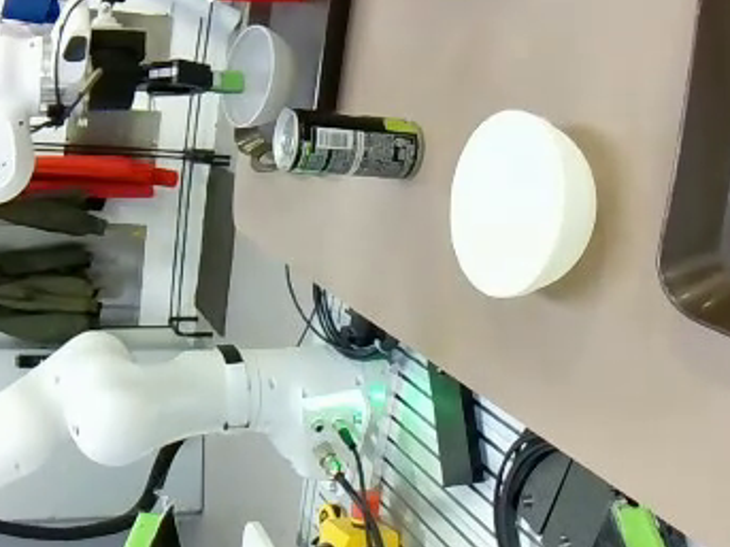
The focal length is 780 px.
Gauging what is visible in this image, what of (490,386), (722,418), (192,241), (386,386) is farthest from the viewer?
(192,241)

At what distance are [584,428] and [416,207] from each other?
0.27 meters

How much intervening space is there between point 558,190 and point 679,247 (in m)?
0.07

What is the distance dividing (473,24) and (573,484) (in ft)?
1.25

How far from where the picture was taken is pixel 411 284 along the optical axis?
0.68 metres

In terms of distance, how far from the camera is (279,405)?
960 mm

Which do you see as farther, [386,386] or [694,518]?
[386,386]

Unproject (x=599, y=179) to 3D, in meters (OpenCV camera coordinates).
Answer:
(0.141, -0.058, 0.453)

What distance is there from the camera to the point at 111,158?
3798mm

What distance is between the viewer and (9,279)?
3.77 metres

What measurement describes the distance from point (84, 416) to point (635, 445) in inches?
24.39

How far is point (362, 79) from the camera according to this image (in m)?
0.75

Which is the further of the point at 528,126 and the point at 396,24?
the point at 396,24

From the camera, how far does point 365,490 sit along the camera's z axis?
928 millimetres

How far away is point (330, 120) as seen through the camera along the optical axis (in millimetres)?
607

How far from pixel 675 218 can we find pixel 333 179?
1.612 ft

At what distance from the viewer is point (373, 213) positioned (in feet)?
2.41

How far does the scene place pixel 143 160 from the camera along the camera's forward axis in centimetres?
389.6

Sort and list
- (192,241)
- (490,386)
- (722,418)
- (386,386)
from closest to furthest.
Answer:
1. (722,418)
2. (490,386)
3. (386,386)
4. (192,241)

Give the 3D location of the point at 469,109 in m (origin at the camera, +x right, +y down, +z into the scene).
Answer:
(0.080, -0.126, 0.582)

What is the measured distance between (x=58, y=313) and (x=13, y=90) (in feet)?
11.24

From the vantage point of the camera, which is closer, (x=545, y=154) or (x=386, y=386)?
(x=545, y=154)

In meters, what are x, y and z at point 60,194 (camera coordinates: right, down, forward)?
(-1.561, -0.418, 3.777)
